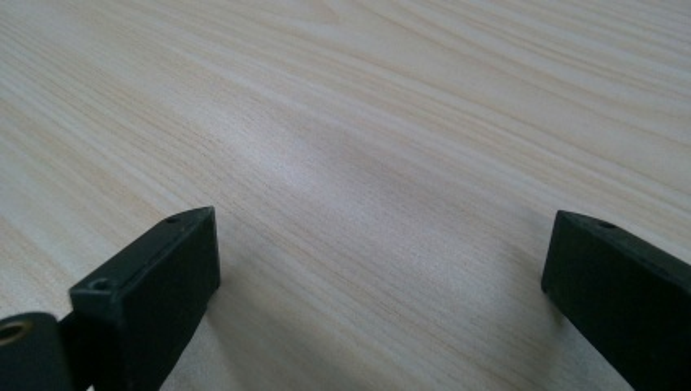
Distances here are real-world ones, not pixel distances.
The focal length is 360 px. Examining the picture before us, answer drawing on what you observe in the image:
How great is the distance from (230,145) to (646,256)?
11.3 centimetres

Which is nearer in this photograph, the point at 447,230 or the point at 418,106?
the point at 447,230

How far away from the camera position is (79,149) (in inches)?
4.74

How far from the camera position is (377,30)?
0.484 ft

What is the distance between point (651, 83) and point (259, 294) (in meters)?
0.16

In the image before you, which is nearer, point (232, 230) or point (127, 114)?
point (232, 230)

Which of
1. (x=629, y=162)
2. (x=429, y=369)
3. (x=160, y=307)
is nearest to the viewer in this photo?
(x=160, y=307)

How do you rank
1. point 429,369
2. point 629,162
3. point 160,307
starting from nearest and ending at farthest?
point 160,307, point 429,369, point 629,162

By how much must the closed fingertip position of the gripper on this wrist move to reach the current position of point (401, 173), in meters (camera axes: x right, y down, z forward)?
(0.010, -0.014, 0.003)

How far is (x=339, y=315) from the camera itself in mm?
95

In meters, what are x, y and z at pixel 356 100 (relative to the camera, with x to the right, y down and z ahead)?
(0.004, -0.035, 0.130)

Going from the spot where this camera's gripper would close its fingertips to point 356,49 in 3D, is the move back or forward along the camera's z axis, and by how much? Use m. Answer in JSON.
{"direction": "forward", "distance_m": 0.030}

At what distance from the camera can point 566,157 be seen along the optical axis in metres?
0.12

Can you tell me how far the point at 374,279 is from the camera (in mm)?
100

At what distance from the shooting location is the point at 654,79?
13.3cm

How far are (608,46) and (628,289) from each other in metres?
0.12

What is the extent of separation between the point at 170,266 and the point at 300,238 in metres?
0.04

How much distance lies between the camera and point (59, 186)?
114 mm

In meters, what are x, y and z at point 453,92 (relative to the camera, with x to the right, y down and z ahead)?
(0.040, -0.038, 0.132)

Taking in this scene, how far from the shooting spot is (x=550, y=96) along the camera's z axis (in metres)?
0.13

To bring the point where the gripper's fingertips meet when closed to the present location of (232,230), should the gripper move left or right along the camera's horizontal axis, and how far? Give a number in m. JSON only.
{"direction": "left", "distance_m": 0.043}

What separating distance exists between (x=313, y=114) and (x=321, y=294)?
0.06 m

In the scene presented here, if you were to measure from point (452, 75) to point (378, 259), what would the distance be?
7.9 cm

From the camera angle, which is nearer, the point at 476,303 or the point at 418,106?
the point at 476,303

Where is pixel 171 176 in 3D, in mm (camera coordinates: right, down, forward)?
(-56, -6, 115)

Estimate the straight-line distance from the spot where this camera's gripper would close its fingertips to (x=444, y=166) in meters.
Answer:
0.03

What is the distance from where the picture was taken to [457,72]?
5.36 inches
